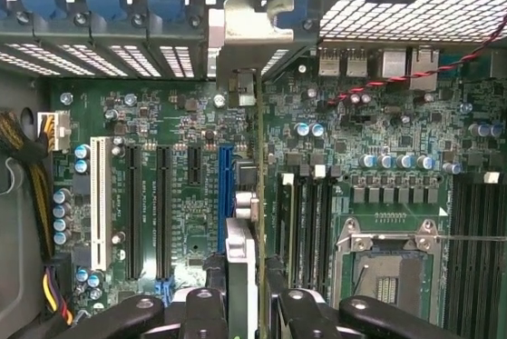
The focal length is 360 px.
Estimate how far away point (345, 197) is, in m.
0.24
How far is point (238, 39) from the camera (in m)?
0.12
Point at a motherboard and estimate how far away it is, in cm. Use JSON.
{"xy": [369, 171], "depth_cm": 24.4}
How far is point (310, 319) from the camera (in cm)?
9.1
